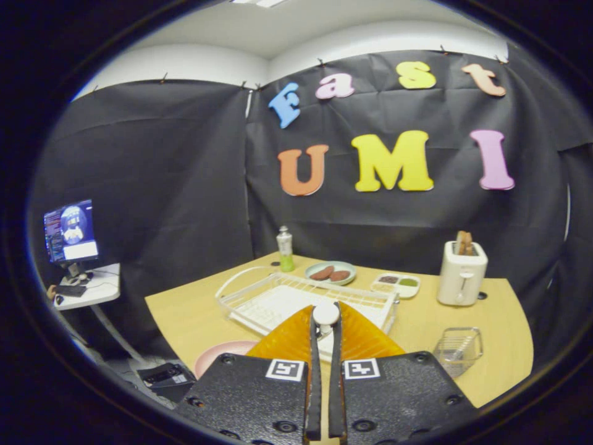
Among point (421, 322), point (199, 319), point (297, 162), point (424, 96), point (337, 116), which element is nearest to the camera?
point (421, 322)

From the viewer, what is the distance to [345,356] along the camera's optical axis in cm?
7.1

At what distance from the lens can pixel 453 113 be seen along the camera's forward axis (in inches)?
19.35

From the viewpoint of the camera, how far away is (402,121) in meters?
0.65

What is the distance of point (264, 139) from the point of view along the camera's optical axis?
3.668ft

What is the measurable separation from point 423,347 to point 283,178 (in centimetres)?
104.0

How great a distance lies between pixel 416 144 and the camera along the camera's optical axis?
2.072 feet

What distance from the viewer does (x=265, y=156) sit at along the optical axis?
1.12 meters

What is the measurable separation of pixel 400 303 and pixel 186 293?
0.70 metres

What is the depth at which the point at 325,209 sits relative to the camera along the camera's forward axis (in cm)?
93.8

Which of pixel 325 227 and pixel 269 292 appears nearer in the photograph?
pixel 269 292

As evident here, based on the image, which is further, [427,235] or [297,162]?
[297,162]

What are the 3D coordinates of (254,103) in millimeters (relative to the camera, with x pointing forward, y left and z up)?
(1087, 323, 912)

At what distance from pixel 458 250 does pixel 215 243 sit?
3.700 feet

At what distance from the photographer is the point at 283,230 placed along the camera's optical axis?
82.2cm

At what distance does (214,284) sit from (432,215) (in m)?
0.89

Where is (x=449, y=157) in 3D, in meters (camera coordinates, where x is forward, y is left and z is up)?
(0.558, -0.573, 0.298)
